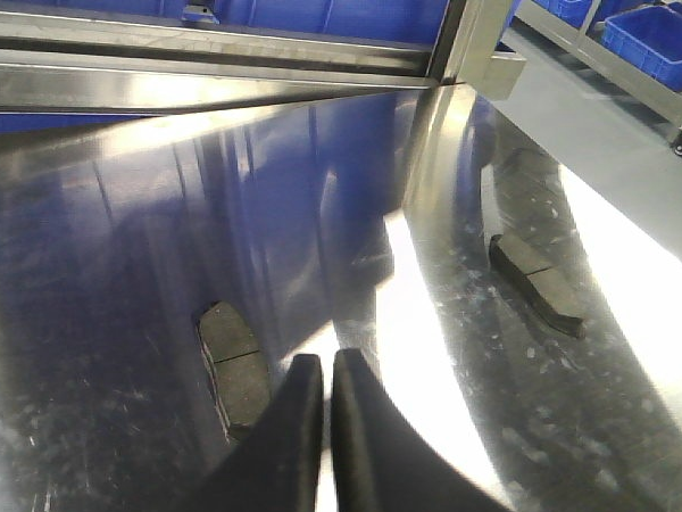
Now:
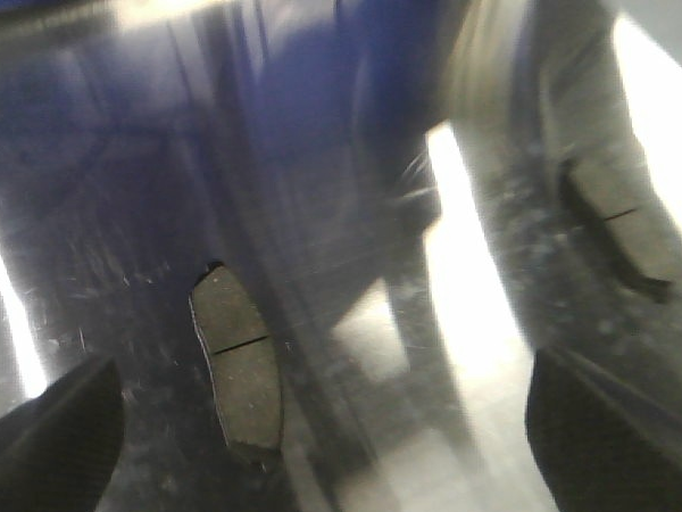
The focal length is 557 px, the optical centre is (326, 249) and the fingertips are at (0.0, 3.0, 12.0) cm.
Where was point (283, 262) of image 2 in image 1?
[270, 302]
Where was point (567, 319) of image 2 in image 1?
[500, 347]
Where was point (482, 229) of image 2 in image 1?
[425, 283]
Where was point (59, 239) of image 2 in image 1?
[92, 286]
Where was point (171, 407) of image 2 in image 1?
[179, 404]
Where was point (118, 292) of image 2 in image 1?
[139, 322]
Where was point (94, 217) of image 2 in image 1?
[121, 270]
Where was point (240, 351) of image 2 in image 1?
[237, 360]
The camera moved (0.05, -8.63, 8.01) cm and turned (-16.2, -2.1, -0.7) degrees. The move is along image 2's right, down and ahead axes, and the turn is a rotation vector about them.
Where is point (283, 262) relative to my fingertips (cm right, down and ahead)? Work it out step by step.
In image 1: (270, 302)
Lens distortion: small
Corrected for the turn = (270, 302) rotated by (16.2, 2.1, 0.7) degrees = (290, 143)
Disparity in y = 143 - 262 = -119 px
Pixels from centre = 143 - 249 = -106 px
Depth = (focal length * move down - pixels from centre * move ahead) / disparity = (557 * (-8.63) - (-106) * 8.01) / (-119) = (-4806.91 - (-849.06)) / (-119) = -3957.85 / (-119) = 33.3 cm
Right of the camera = (x - centre x) * depth / focal length = (283 - 326) * 33.3 / 557 = -2.6 cm
Down from the camera = (y - centre y) * depth / focal length = (262 - 249) * 33.3 / 557 = 0.8 cm
Offset = (right, down, depth) - fingertips = (-2.6, 0.8, 33.3) - (0.0, 3.0, 12.0) = (-2.6, -2.2, 21.3) cm
Would the fingertips close on that exact spot? no
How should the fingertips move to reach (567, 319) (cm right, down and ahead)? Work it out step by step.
In image 1: (500, 347)
Lens distortion: small
Corrected for the turn = (500, 347) rotated by (16.2, 2.1, 0.7) degrees = (521, 191)
Disparity in y = 191 - 319 = -128 px
Pixels from centre = 191 - 249 = -58 px
Depth = (focal length * move down - pixels from centre * move ahead) / disparity = (557 * (-8.63) - (-58) * 8.01) / (-128) = (-4806.91 - (-464.58)) / (-128) = -4342.33 / (-128) = 33.9 cm
Right of the camera = (x - centre x) * depth / focal length = (567 - 326) * 33.9 / 557 = 14.7 cm
Down from the camera = (y - centre y) * depth / focal length = (319 - 249) * 33.9 / 557 = 4.3 cm
Offset = (right, down, depth) - fingertips = (14.7, 4.3, 33.9) - (0.0, 3.0, 12.0) = (14.7, 1.3, 21.9) cm
Would the fingertips close on that exact spot? no
